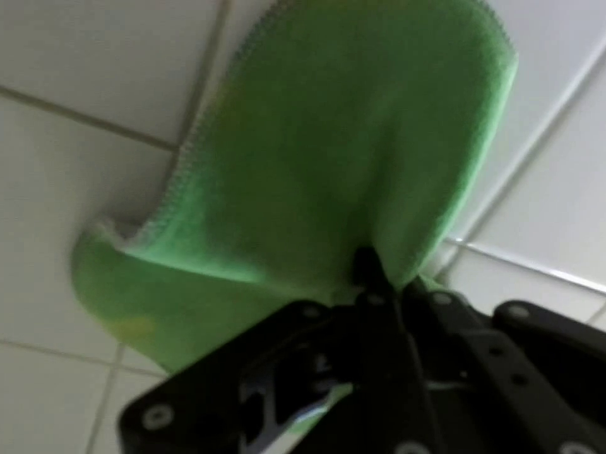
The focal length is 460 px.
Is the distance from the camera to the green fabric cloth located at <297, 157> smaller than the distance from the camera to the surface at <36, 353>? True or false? True.
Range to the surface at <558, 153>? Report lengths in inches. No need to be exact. Around 6 inches.
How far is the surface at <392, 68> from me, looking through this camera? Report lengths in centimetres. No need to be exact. Around 14 centimetres.
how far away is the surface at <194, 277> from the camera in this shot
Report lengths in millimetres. Around 179 millimetres.
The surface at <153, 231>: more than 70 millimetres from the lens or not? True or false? True.
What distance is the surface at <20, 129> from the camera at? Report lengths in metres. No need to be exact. Around 0.14 metres.
